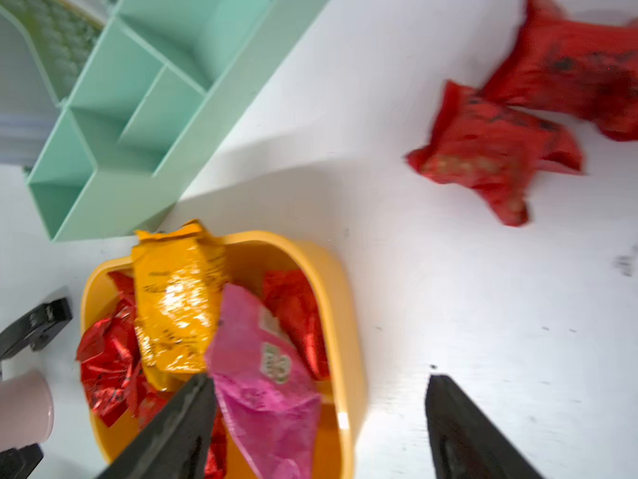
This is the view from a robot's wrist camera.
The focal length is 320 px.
If I wanted my jaws lined up with the red sachet located at <598, 72>, how far would I slide sideways? Reply in plain English.
It comes to 12.9 cm right.
Tool tip moves 20 cm along its heading. Still short of the red sachet located at <598, 72> afterwards?
nope
For alignment with the red sachet located at <598, 72>, how much vertical motion in the tool frame does the gripper need? Reply in plain English.
That's 7.7 cm up, gripper frame.
